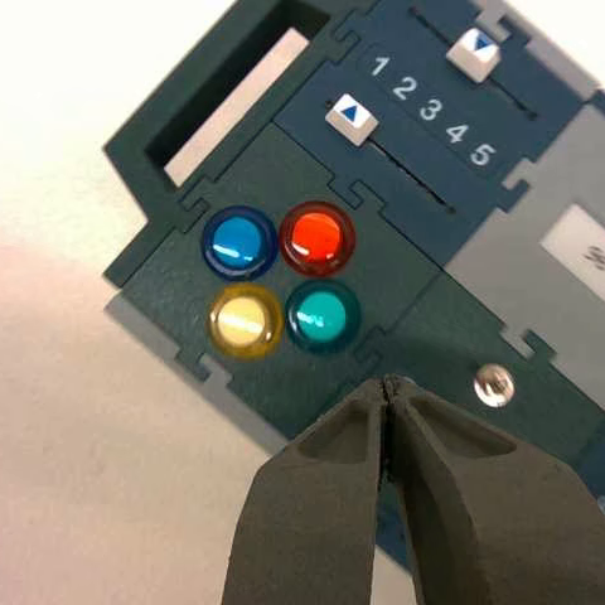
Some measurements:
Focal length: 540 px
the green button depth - 9 inches
